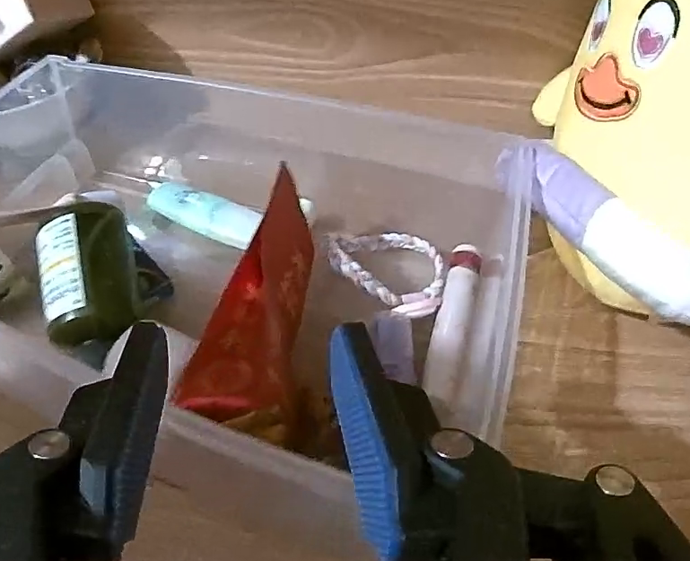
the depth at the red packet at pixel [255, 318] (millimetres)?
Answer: Roughly 178 mm from the viewpoint.
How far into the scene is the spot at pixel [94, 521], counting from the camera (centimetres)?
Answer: Somewhere near 6.4 cm.
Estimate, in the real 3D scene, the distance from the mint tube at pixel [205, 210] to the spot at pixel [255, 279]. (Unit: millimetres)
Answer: Approximately 96 mm.
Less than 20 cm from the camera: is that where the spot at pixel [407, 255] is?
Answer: Nope
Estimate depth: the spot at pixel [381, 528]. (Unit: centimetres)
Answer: 7.6 cm or so.
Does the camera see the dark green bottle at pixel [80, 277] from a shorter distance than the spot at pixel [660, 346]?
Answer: Yep
